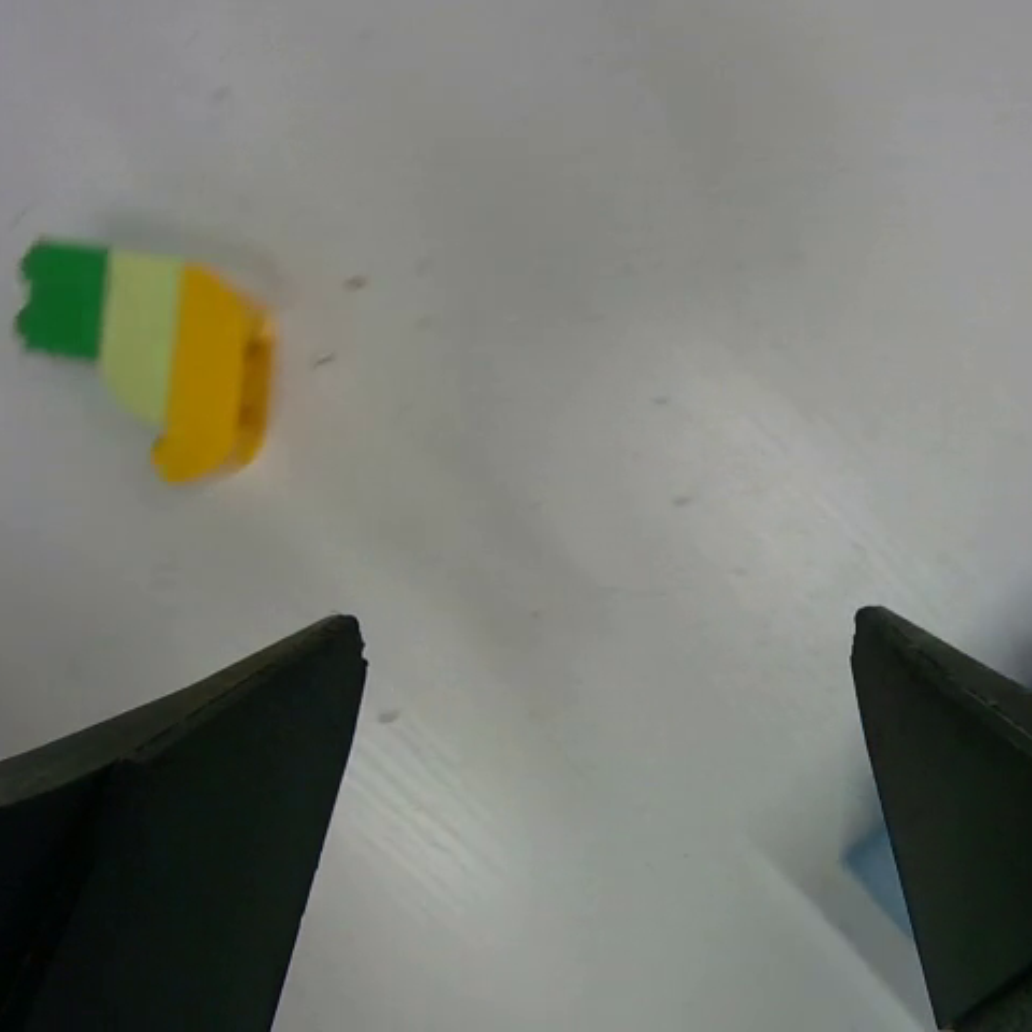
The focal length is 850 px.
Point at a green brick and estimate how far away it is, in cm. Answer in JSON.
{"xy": [65, 274], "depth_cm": 23.3}
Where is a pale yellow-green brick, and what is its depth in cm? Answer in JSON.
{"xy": [142, 284], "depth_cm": 23.6}
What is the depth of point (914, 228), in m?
0.302
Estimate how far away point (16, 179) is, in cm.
25.8
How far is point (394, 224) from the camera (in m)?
0.276
